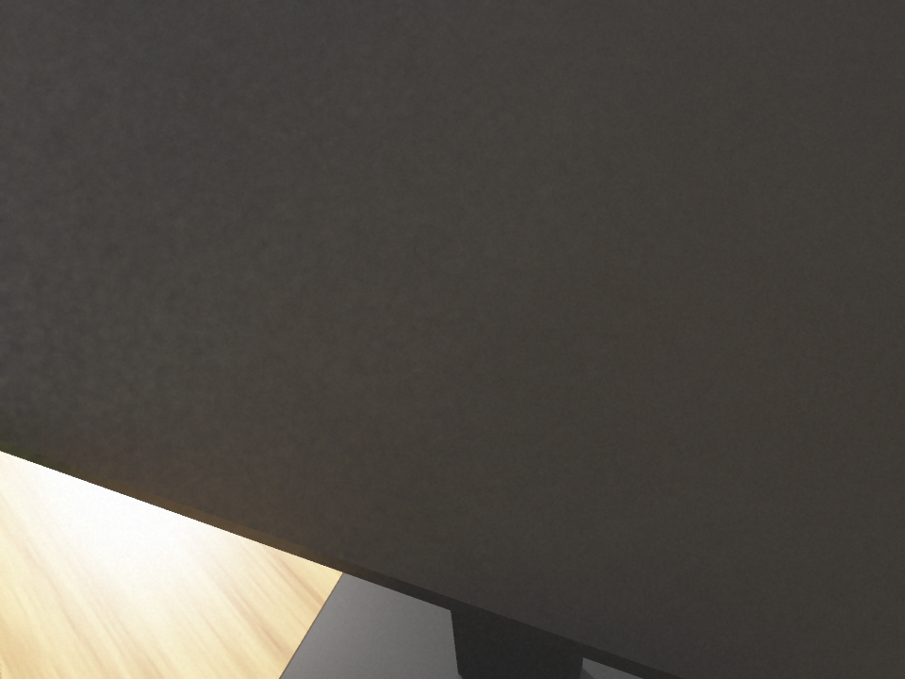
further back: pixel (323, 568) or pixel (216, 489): pixel (323, 568)
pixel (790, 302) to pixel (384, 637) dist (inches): 12
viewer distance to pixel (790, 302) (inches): 7
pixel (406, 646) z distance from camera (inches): 15
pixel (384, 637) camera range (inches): 16
